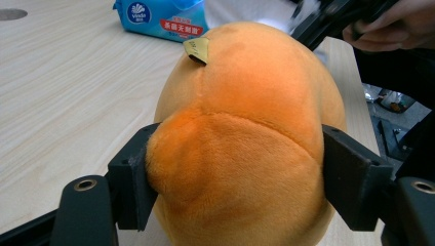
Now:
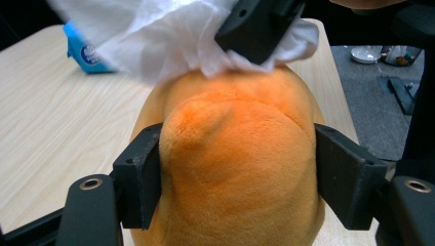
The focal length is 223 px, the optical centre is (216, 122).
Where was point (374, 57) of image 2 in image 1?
[372, 97]
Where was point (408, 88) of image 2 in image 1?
[396, 133]
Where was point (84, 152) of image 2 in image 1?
[122, 100]
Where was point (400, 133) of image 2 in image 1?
hidden
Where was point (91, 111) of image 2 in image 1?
[129, 65]
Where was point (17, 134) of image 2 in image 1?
[53, 68]
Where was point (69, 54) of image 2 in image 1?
[114, 7]
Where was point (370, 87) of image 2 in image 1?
hidden
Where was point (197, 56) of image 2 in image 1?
moved
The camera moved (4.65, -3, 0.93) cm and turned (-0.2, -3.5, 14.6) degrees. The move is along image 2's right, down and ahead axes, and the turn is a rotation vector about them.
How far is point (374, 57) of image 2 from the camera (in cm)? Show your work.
Same point in image 1: (372, 97)
Lens distortion: small
Corrected for the turn = (372, 97) rotated by (0.2, 3.5, -14.6) degrees = (381, 53)
Disparity in x = 381 - 374 = 7 px, too small to triangulate
Depth ≈ 141.1 cm
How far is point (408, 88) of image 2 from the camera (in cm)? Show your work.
Same point in image 1: (396, 133)
Lens distortion: small
Corrected for the turn = (396, 133) rotated by (0.2, 3.5, -14.6) degrees = (416, 83)
Disparity in x = 416 - 408 = 8 px, too small to triangulate
Depth ≈ 118.3 cm
